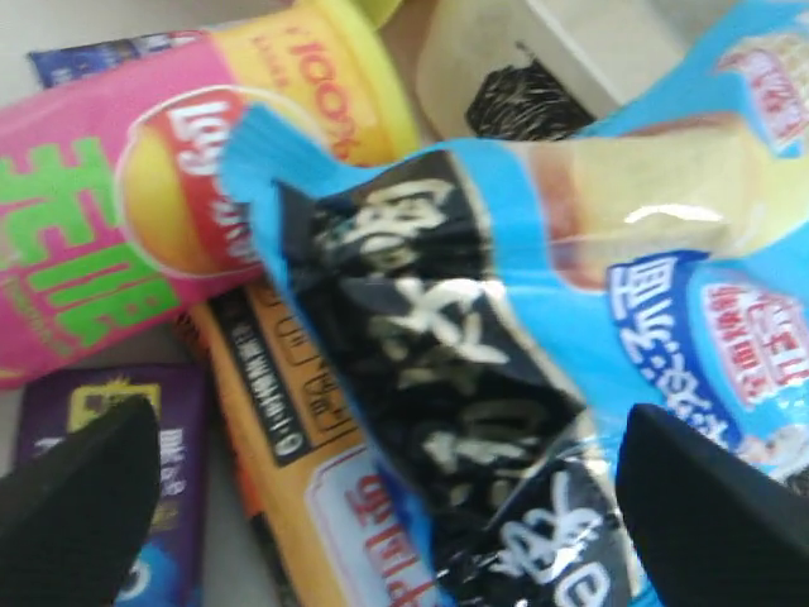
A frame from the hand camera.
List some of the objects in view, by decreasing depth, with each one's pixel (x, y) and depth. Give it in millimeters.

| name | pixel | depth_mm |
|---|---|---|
| purple blue package | [56, 67] | 205 |
| orange black snack package | [314, 495] | 174 |
| purple blue package | [166, 573] | 167 |
| pink yellow bottle | [115, 219] | 146 |
| blue plastic snack bag | [493, 316] | 123 |

